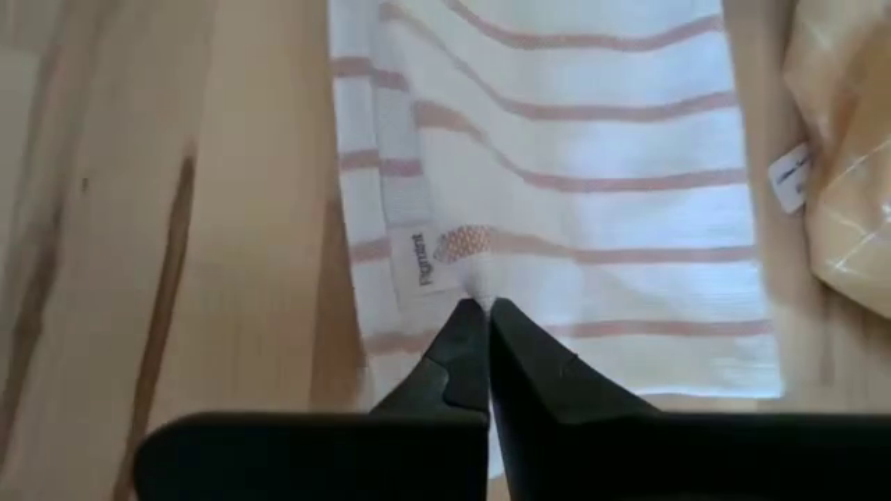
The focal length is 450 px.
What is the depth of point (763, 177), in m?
0.286
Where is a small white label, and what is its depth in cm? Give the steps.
Position in the image: (790, 169)
Edge pixels: (790, 152), (790, 212)
Size in the image = 212 - 152 = 60 px
True size ~ 4.1 cm
Distance = focal length * true size / size in the image = 450 * 4.1 / 60 = 30.7 cm
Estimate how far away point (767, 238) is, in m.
0.284
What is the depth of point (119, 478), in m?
0.134
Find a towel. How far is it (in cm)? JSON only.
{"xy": [543, 144], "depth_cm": 20.3}
